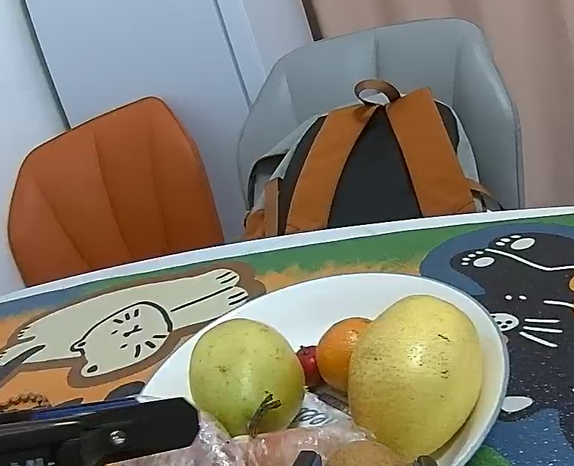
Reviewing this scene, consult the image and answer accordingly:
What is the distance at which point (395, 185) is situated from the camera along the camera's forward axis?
71.9 centimetres

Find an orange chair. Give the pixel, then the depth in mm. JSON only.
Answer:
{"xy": [112, 187], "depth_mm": 1183}

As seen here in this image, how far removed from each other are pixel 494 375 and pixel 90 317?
440 mm

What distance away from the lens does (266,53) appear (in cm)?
114.0

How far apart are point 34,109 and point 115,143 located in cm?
28.0

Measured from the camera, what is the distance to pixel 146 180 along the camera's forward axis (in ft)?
3.79

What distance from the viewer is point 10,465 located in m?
0.12

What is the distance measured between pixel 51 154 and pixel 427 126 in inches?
34.14

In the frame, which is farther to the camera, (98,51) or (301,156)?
(98,51)

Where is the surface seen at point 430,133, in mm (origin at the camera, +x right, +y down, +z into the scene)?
(188, -138, 718)

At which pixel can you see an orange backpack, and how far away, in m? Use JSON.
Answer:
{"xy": [377, 173], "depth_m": 0.740}

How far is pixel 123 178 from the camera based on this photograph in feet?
3.84

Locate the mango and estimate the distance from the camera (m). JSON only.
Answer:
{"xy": [245, 375], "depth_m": 0.261}

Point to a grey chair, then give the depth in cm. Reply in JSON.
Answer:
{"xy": [428, 62], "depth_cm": 80.1}

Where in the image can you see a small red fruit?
(309, 364)

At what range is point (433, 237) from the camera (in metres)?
0.46

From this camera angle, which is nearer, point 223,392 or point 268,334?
point 223,392

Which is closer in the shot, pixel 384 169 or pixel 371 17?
pixel 384 169

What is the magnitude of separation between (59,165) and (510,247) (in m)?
1.05

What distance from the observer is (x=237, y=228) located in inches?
48.18

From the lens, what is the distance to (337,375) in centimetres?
27.7

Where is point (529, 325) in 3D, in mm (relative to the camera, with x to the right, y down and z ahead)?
(148, 54, 309)
